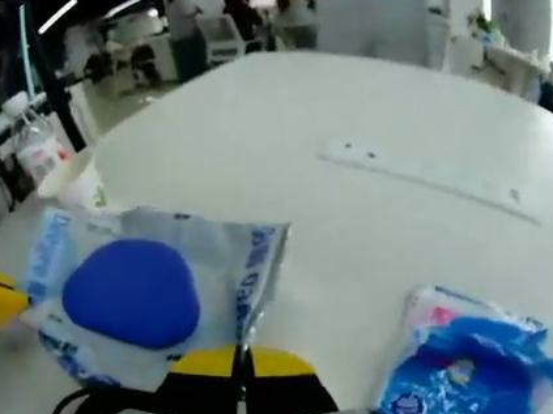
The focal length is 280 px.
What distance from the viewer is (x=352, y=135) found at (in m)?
0.359

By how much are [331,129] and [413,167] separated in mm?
129

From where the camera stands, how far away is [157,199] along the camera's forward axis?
0.966 feet

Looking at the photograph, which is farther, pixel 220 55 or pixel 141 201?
pixel 220 55

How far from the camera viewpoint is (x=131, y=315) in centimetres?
13.9

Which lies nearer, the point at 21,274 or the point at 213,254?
the point at 213,254

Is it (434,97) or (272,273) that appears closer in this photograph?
(272,273)

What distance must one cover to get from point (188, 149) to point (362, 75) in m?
0.448

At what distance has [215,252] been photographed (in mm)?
171

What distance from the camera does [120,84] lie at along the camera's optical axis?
3757 mm

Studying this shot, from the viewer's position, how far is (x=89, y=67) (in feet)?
12.962

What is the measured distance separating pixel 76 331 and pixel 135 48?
14.890 feet

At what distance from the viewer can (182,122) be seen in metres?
0.455

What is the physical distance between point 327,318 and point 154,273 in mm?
119

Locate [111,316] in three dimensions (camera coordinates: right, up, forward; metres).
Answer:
(-0.099, -0.067, 0.138)

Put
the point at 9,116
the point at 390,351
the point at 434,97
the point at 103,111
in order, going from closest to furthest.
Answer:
the point at 390,351 → the point at 9,116 → the point at 434,97 → the point at 103,111

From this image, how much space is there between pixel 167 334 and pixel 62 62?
6.109 meters

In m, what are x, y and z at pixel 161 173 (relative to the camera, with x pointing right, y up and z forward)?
(-0.147, 0.046, 0.335)

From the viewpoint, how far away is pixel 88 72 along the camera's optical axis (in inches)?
157.35

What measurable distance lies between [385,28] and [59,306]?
1159 mm

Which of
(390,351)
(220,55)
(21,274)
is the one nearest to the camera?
(390,351)

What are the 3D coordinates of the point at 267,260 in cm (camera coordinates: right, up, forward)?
(-0.5, -2.8, 14.4)

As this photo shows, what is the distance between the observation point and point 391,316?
0.172 meters
